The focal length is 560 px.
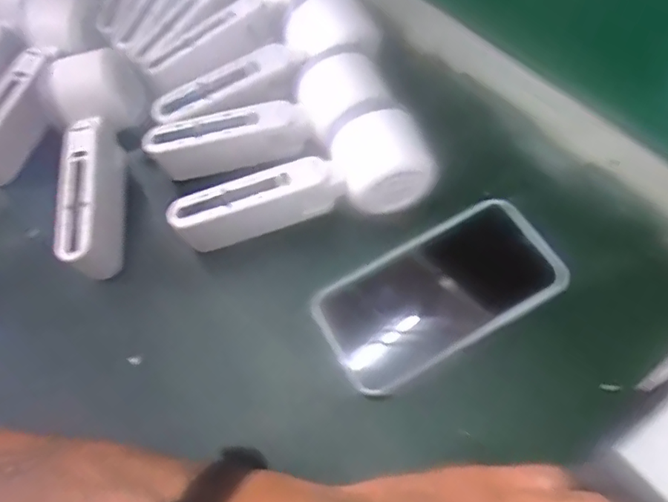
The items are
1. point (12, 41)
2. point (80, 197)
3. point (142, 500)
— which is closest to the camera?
point (142, 500)

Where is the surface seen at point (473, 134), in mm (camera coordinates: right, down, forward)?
(97, -81, 395)

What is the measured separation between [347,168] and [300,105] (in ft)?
0.21

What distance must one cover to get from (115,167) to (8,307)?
4.64 inches

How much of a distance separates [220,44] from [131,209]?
5.23 inches

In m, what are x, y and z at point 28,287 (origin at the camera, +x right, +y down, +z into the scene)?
(-0.204, 0.025, 0.377)

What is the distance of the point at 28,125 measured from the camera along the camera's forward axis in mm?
402

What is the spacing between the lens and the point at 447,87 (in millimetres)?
406

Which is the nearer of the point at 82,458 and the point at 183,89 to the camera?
the point at 82,458

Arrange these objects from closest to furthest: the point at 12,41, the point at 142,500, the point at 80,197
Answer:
the point at 142,500 < the point at 80,197 < the point at 12,41

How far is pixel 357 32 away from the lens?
40.8 centimetres

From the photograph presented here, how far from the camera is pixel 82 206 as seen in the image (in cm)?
34.7

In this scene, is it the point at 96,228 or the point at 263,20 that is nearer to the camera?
the point at 96,228

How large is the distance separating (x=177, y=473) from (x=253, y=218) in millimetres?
159

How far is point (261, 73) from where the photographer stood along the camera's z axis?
0.38 meters

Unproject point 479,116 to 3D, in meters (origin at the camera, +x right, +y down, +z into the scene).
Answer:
(0.103, -0.095, 0.396)

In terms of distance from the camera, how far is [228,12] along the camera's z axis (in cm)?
40.7

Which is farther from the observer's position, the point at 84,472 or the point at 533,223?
the point at 533,223

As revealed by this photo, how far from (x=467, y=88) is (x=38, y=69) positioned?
0.30 meters

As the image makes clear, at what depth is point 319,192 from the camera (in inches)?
13.97

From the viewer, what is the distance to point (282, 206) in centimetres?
35.8

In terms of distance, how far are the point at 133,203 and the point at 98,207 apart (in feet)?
0.10

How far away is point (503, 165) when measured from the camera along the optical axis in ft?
1.27
